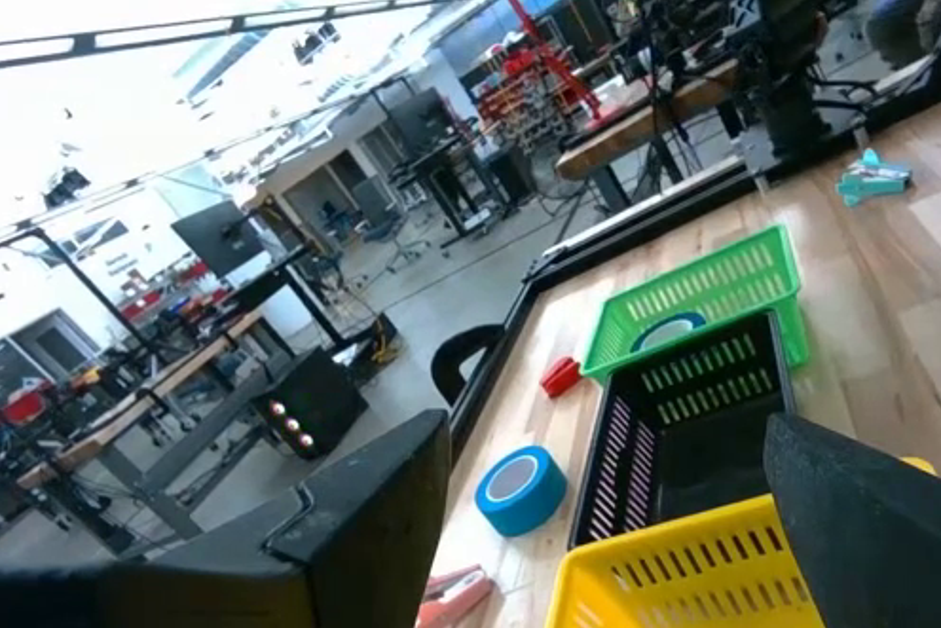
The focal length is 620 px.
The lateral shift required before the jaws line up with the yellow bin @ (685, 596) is 5 cm to the right.
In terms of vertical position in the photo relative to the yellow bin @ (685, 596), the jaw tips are further up.
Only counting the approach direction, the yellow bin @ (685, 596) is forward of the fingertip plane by 12 cm.
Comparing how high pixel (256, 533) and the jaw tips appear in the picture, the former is lower.
